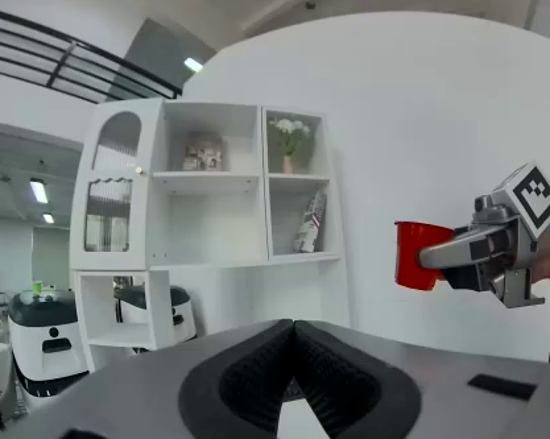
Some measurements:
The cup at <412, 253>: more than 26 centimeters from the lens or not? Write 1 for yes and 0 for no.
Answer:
0
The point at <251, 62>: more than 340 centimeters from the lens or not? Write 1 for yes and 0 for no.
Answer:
0
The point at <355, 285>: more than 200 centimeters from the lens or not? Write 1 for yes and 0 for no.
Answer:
0
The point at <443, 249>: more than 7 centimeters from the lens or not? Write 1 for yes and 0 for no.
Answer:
1
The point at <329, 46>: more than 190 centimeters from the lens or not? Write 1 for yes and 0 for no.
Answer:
0
